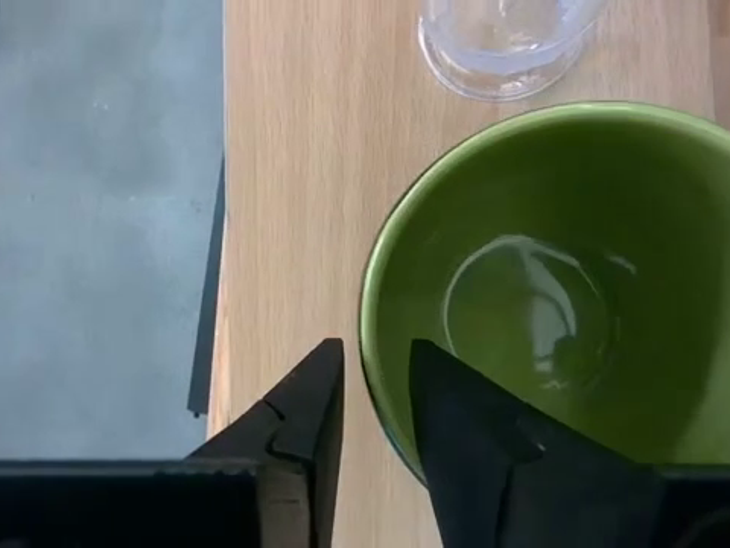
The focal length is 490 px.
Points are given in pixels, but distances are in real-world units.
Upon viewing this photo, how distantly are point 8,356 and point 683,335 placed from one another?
1464 millimetres

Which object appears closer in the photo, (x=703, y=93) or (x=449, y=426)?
(x=449, y=426)

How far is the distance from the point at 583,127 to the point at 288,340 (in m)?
0.148

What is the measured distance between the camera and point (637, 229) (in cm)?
13.4

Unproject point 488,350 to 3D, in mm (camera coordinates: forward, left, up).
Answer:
(156, -39, -24)

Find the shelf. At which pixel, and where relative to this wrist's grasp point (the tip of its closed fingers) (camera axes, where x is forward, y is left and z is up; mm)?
[291,198], offset (107, 37, 53)

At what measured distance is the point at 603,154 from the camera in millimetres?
115

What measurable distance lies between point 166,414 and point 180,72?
805 millimetres

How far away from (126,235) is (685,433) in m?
1.216

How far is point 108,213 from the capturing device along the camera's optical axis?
1.158 m

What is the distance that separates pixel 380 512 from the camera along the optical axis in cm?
20.6

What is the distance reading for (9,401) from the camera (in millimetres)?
1185

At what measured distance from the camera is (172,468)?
34mm

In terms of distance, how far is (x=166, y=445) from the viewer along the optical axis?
1.118 metres

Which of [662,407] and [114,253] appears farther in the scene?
[114,253]

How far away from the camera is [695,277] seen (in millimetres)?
128

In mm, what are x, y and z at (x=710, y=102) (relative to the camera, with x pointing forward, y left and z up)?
(193, -131, 65)

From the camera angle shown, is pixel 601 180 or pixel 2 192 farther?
pixel 2 192
